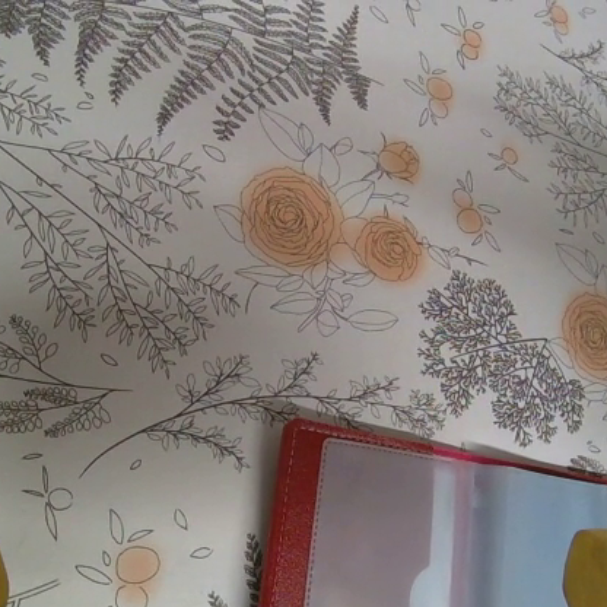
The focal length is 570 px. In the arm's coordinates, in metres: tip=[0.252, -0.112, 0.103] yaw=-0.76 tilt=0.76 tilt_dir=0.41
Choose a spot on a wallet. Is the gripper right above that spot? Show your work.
Wallet: at (418, 555)
Spot straight below the gripper: (182, 526)
Gap right in the image: about 0.081 m
Gap up in the image: about -0.013 m
Image right, in the arm's axes = (cos(yaw), sin(yaw)) = (cos(-0.76), sin(-0.76)) = (0.725, -0.689)
Image up, in the arm's axes = (-sin(yaw), cos(yaw)) = (0.689, 0.725)
Move = gap right * image right + gap up * image up = 0.081 * (0.725, -0.689) + (-0.013) * (0.689, 0.725) = (0.050, -0.065) m
Goal = tip + move = (0.252, -0.112) + (0.050, -0.065) = (0.302, -0.177) m
Length of the move = sqrt(0.050^2 + (-0.065)^2) = 0.082 m
Lined up (within 0.02 m)? 0.082 >= 0.02, so no
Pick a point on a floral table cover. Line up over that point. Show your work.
Floral table cover: at (118, 234)
Spot straight below the gripper: (182, 526)
Gap right in the image: about -0.024 m
Gap up in the image: about 0.094 m
Image right, in the arm's axes = (cos(yaw), sin(yaw)) = (cos(-0.76), sin(-0.76)) = (0.725, -0.689)
Image up, in the arm's axes = (-sin(yaw), cos(yaw)) = (0.689, 0.725)
Move = gap right * image right + gap up * image up = -0.024 * (0.725, -0.689) + 0.094 * (0.689, 0.725) = (0.047, 0.085) m
Goal = tip + move = (0.252, -0.112) + (0.047, 0.085) = (0.299, -0.027) m
Length of the move = sqrt(0.047^2 + 0.085^2) = 0.097 m
Already lined up (within 0.02 m)? 0.097 >= 0.02, so no
